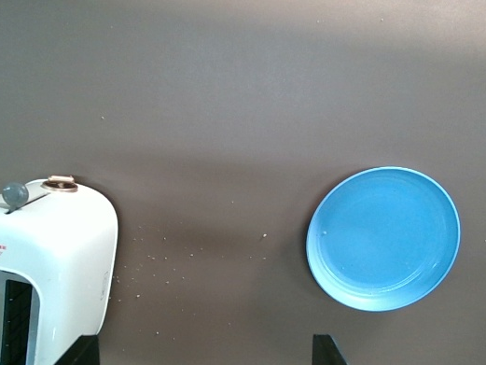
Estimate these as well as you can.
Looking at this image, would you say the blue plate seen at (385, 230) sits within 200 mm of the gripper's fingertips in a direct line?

no

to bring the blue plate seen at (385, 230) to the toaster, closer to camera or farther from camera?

closer

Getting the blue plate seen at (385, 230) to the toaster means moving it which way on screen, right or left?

left

